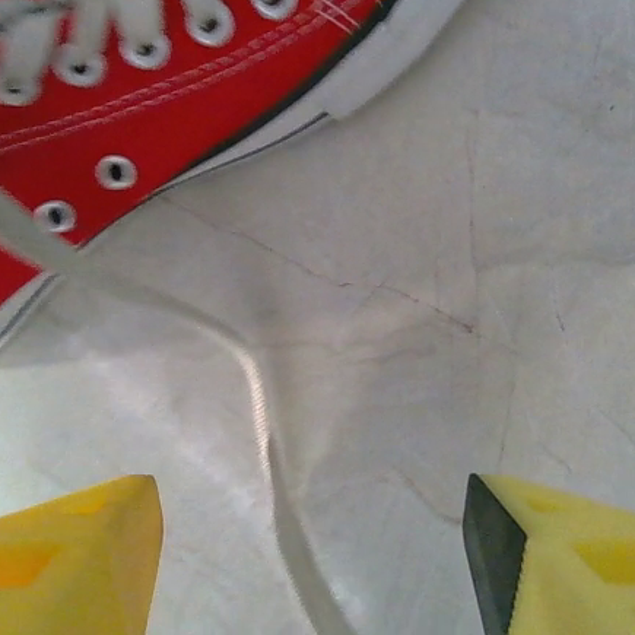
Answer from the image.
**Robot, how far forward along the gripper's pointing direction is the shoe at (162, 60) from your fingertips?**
about 7.1 cm

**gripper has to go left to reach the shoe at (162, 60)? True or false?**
true

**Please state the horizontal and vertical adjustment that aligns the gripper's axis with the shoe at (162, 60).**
3.4 cm to the left, 6.2 cm up

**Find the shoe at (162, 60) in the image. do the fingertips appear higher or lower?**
lower

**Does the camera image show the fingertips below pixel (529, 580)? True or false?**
false

